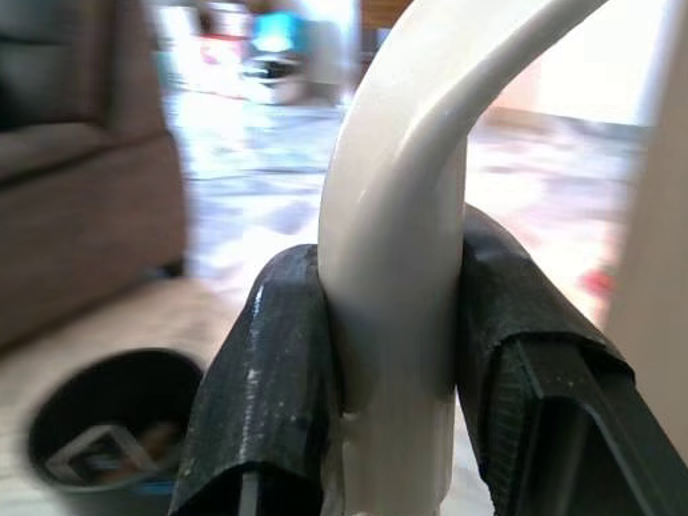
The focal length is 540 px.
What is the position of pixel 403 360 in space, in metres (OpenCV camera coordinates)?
(0.008, 0.015, 0.078)

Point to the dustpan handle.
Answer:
(415,230)

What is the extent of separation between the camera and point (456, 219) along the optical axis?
7.0cm

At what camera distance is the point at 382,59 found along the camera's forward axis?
7.0 cm

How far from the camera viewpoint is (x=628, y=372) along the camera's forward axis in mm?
72

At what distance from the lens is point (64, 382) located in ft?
2.753

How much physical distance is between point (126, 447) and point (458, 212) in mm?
925

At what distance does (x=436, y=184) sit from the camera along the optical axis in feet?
0.212

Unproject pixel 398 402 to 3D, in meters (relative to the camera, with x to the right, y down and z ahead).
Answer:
(0.008, 0.022, 0.083)

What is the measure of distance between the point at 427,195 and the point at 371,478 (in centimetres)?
5.4

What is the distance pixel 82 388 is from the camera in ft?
2.801

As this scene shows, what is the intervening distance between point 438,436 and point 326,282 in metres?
0.038

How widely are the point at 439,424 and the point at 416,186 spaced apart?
4.7cm

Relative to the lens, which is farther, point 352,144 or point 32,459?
point 32,459

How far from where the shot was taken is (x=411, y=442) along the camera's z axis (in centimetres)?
8.9

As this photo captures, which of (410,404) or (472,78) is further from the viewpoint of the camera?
(410,404)

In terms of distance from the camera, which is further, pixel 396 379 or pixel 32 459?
pixel 32 459

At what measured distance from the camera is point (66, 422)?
842mm
